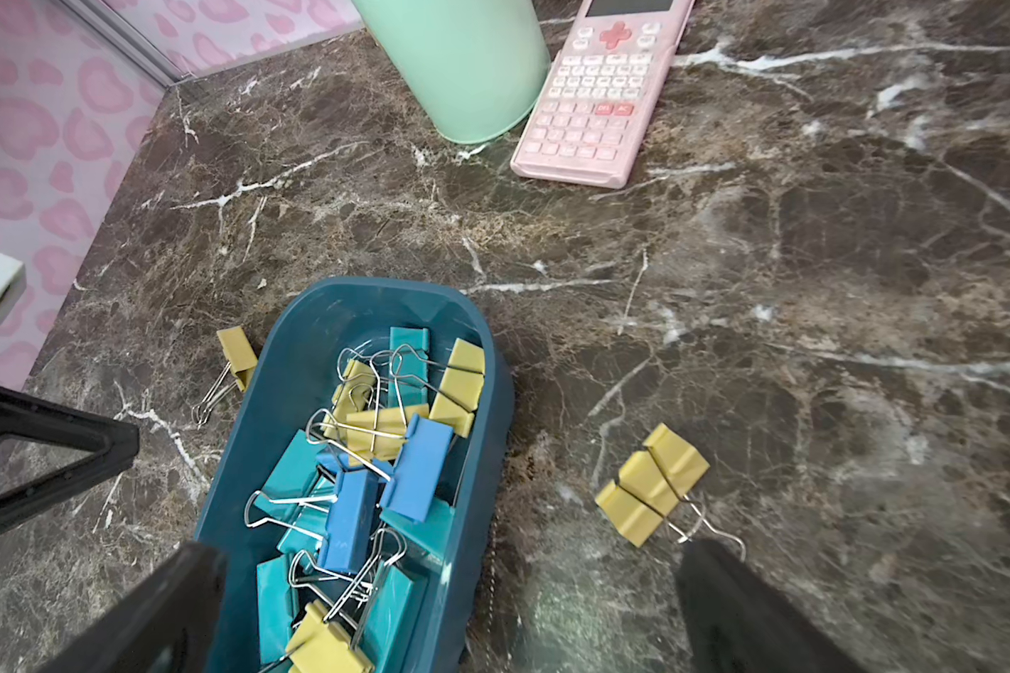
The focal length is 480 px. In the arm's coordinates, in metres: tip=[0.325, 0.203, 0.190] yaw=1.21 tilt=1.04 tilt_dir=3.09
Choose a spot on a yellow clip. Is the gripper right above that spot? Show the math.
Yellow clip: pixel (682, 465)
Where the gripper would land: (612, 579)
Error right in the image ≈ 0.041 m
Error up in the image ≈ 0.043 m
Image right, in the arm's axes = (cos(yaw), sin(yaw)) = (cos(1.21), sin(1.21)) = (0.353, 0.936)
Image up, in the arm's axes = (-sin(yaw), cos(yaw)) = (-0.936, 0.353)
Move = error right × image right + error up × image up = 0.041 × (0.353, 0.936) + 0.043 × (-0.936, 0.353) = (-0.026, 0.054) m
Target = tip + move = (0.325, 0.203) + (-0.026, 0.054) = (0.299, 0.257) m
Distance to move = √((-0.026)² + 0.054²) = 0.060 m
Lined up (within 0.02 m)? 0.060 ≥ 0.02, so no
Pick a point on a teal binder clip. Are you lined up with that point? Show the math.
Teal binder clip: pixel (274, 589)
Where the gripper would land: (612, 579)
Error right in the image ≈ -0.198 m
Error up in the image ≈ -0.006 m
Image right, in the arm's axes = (cos(yaw), sin(yaw)) = (cos(1.21), sin(1.21)) = (0.353, 0.936)
Image up, in the arm's axes = (-sin(yaw), cos(yaw)) = (-0.936, 0.353)
Move = error right × image right + error up × image up = -0.198 × (0.353, 0.936) + (-0.006) × (-0.936, 0.353) = (-0.064, -0.187) m
Target = tip + move = (0.325, 0.203) + (-0.064, -0.187) = (0.261, 0.016) m
Distance to move = √((-0.064)² + (-0.187)²) = 0.198 m
Lined up (within 0.02 m)? 0.198 ≥ 0.02, so no
